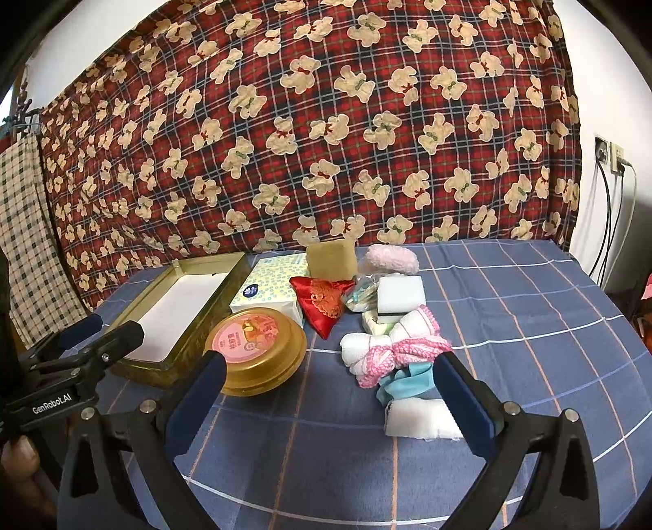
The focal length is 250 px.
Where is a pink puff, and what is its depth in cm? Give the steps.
Pixel: (390, 259)
Opposite edges: (358, 263), (417, 257)
Apparent size = sqrt((417 - 358)**2 + (263 - 257)**2) = 59 px
True size ~ 8.6 cm
Depth = focal length * true size / apparent size = 250 * 8.6 / 59 = 36.4 cm
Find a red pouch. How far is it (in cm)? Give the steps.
Pixel: (321, 297)
Opposite edges: (318, 335), (322, 279)
Apparent size = sqrt((322 - 318)**2 + (335 - 279)**2) = 56 px
True size ~ 7.2 cm
Depth = focal length * true size / apparent size = 250 * 7.2 / 56 = 32.1 cm
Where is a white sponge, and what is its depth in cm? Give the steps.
Pixel: (401, 294)
Opposite edges: (377, 299), (425, 299)
Apparent size = 425 - 377 = 48 px
True size ~ 5.3 cm
Depth = focal length * true size / apparent size = 250 * 5.3 / 48 = 27.6 cm
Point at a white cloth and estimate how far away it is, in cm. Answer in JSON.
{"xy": [419, 418], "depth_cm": 16.9}
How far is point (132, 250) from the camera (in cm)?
61.1
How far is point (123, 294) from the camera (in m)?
0.498
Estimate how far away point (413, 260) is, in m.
0.335
